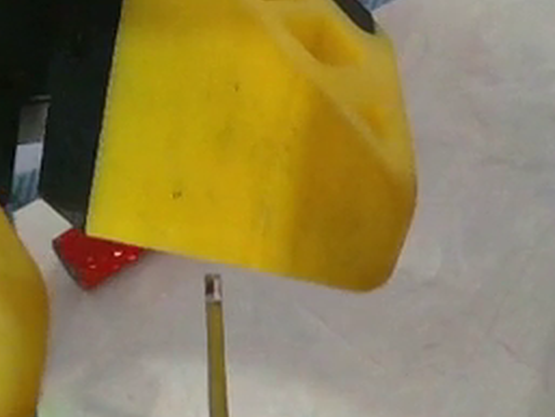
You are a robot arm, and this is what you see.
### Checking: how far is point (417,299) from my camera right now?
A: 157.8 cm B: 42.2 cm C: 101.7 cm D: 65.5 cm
B

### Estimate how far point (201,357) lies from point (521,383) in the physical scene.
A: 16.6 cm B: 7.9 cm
A

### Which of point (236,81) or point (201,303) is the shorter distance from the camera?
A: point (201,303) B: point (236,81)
B

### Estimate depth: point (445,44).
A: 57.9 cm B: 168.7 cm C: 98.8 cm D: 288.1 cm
A

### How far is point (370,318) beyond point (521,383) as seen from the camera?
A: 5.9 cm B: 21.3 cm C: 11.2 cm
A

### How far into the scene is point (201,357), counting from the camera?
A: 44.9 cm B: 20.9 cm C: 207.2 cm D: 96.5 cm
A

